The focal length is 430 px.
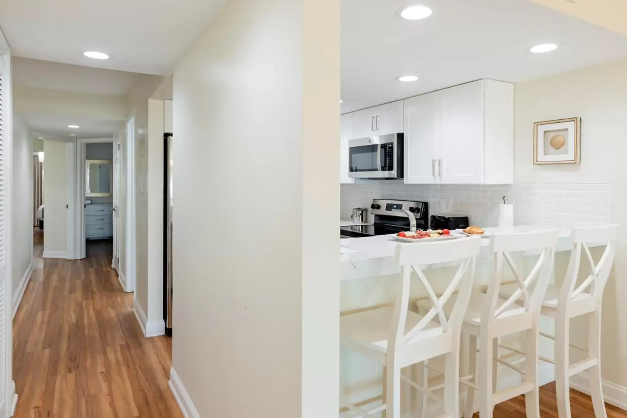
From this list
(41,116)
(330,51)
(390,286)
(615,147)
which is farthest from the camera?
(41,116)

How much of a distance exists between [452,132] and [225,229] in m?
2.18

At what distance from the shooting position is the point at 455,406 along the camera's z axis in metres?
1.76

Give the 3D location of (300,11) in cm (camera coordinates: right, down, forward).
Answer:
(-4, -59, 131)

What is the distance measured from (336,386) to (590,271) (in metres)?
1.83

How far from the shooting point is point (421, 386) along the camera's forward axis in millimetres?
2070

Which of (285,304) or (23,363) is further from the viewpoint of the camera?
(23,363)

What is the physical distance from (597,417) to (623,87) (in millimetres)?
1933

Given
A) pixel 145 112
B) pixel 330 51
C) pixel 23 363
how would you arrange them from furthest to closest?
pixel 145 112 > pixel 23 363 > pixel 330 51

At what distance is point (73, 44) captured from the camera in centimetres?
249

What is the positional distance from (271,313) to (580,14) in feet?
6.37

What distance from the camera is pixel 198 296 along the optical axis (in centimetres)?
238

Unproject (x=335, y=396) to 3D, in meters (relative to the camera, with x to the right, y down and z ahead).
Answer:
(0.07, 0.61, 1.40)

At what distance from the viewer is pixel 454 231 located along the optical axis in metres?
3.04

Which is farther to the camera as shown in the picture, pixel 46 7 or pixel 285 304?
pixel 46 7

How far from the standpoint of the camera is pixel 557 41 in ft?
7.54

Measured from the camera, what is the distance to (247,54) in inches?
67.2

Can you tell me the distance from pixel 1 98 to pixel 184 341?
1696 millimetres

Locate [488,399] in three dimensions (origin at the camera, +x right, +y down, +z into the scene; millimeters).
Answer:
(772, 839, 1893)

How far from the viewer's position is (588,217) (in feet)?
9.16

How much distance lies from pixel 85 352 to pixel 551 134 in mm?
3916

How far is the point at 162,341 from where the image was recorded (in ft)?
12.6

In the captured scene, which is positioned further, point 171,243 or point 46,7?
point 171,243
